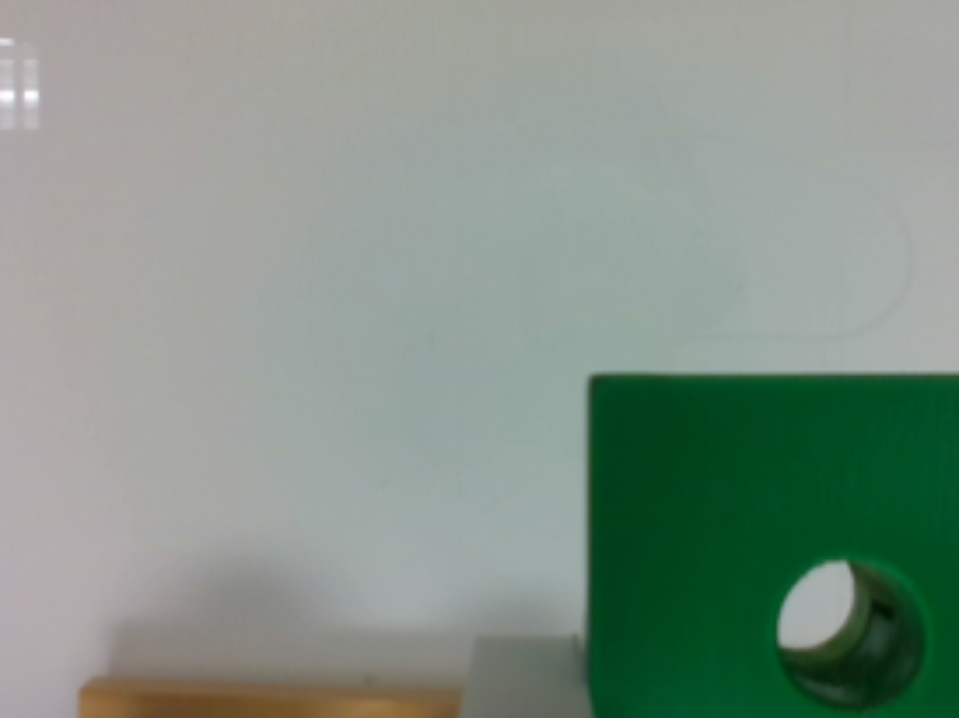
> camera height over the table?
It's 37cm up.
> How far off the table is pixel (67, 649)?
Its height is 0cm.
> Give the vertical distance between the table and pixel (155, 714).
It's 2cm up.
